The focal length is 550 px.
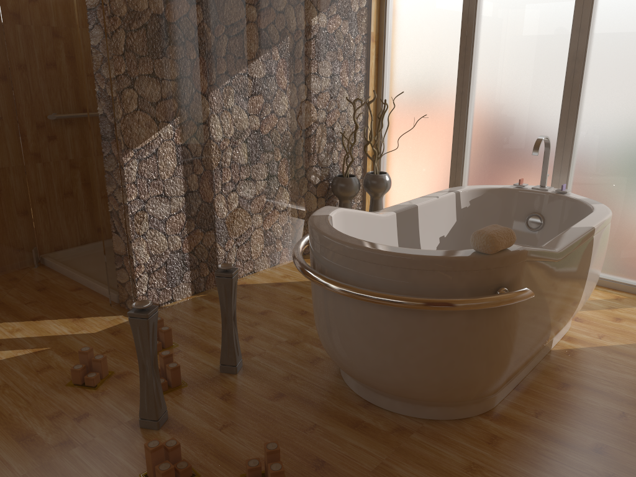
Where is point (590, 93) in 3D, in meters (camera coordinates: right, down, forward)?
(1.57, -0.83, 3.16)

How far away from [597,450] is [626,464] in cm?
9

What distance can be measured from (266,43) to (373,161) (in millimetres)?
1125

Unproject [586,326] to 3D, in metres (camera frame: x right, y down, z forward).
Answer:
(1.36, 0.45, 2.80)

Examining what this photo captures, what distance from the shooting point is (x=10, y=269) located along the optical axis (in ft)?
10.4

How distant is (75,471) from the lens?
1785 mm

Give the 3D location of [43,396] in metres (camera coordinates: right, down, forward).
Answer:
(-1.09, 0.63, 2.19)

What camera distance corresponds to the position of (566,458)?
6.08 feet

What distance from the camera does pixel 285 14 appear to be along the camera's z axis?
3.23 metres

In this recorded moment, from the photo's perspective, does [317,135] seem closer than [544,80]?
No

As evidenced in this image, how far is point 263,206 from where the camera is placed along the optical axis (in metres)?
3.40

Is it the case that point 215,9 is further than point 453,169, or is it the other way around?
point 453,169

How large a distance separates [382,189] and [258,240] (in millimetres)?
983

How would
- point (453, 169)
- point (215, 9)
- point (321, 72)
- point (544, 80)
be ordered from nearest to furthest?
point (215, 9) → point (544, 80) → point (321, 72) → point (453, 169)

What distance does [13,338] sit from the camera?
8.72ft

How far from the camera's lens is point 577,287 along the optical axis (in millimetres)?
2389

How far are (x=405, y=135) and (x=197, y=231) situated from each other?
1.78m

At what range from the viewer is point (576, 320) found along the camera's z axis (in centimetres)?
286

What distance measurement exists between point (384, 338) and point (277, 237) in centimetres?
180

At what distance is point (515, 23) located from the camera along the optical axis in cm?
335

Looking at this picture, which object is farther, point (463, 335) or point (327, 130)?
point (327, 130)

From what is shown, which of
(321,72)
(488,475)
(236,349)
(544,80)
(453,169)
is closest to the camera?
(488,475)

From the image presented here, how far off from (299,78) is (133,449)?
2.36m
